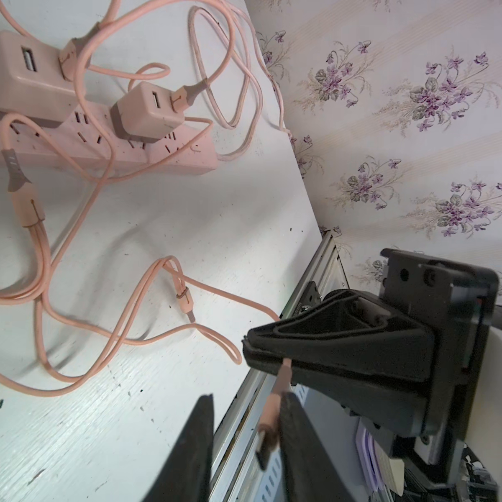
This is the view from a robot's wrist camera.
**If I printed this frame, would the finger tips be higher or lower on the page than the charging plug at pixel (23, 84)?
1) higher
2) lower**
2

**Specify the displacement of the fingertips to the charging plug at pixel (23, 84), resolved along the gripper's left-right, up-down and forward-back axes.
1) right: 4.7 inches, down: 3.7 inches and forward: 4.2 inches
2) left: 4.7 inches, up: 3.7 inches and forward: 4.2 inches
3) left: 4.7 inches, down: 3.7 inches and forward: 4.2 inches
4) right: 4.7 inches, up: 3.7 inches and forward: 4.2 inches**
2

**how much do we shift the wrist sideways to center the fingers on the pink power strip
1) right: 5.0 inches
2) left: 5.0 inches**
2

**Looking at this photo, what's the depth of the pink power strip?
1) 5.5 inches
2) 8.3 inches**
2

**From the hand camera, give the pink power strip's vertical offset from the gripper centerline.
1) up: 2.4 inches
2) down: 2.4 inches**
1

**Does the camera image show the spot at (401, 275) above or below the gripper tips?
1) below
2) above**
2

